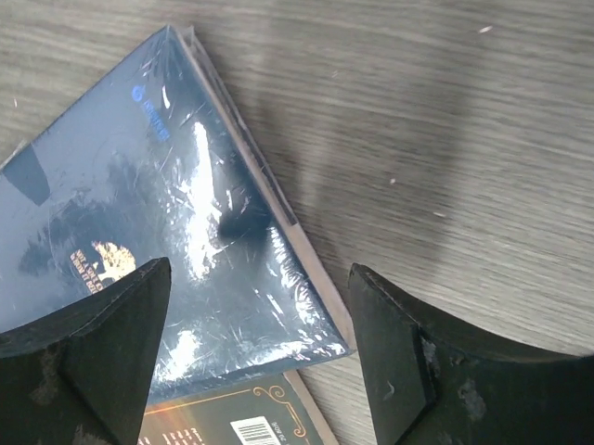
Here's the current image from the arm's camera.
Question for the scene: gripper goes 1 cm ahead in its facing direction — is the blue book at x=139, y=213 still beyond it?
A: No
B: Yes
B
Left or right: where is the blue book at x=139, y=213 relative to the jaws?
A: right
B: left
B
Estimate the left/right move needed to align the gripper with the black book at x=240, y=418. [cm]
1.0 cm left
